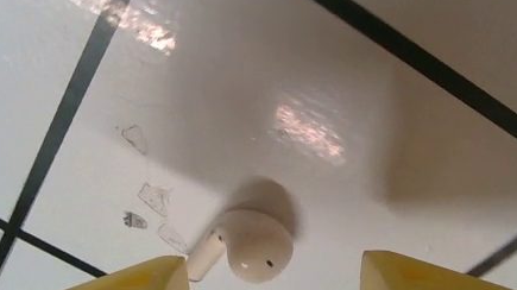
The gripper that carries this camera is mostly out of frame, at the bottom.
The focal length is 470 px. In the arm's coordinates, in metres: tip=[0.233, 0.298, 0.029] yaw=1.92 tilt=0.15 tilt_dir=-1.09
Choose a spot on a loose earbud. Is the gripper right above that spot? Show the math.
Loose earbud: at (260, 245)
Going straight down, the gripper lands at: (281, 229)
Gap right in the picture ≈ -0.004 m
Gap up in the picture ≈ -0.003 m
Picture right, in the arm's axes = (cos(yaw), sin(yaw)) = (cos(1.92), sin(1.92)) = (-0.342, 0.940)
Picture up, in the arm's axes = (-sin(yaw), cos(yaw)) = (-0.940, -0.342)
Move = gap right × picture right + gap up × picture up = -0.004 × (-0.342, 0.940) + (-0.003) × (-0.940, -0.342) = (0.004, -0.003) m
Target = tip + move = (0.233, 0.298) + (0.004, -0.003) = (0.237, 0.295) m
Distance to move = √(0.004² + (-0.003)²) = 0.005 m
Lined up (within 0.02 m)? 0.005 < 0.02, so yes
